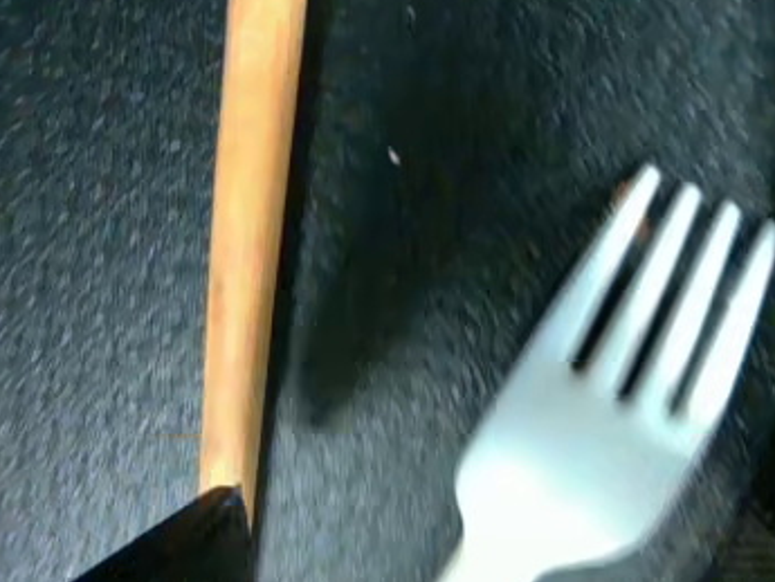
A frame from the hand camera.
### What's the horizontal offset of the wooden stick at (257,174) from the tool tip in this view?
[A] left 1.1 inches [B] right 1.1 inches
A

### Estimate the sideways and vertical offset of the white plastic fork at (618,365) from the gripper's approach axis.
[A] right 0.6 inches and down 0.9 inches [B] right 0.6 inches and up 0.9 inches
B

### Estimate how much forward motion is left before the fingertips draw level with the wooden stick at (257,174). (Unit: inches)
0.4 inches

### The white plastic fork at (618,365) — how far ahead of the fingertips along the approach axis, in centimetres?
0.5 centimetres

